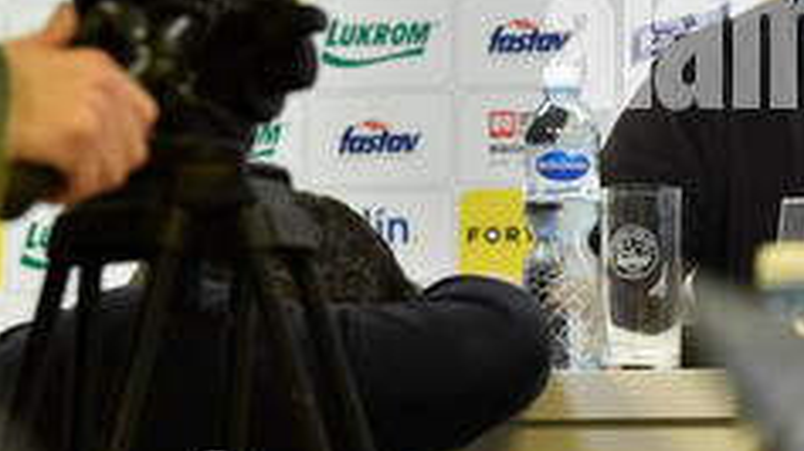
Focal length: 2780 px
Estimate depth: the plastic water bottle at (x=564, y=218). [feet] Leave out the unit. -> 7.7
What's the z-distance of the point at (x=184, y=161) from the camera in feet? Leave out the unit. -> 5.2
Give the depth of the point at (x=72, y=256) relative to the camera. [feet] Leave out the unit. -> 5.2
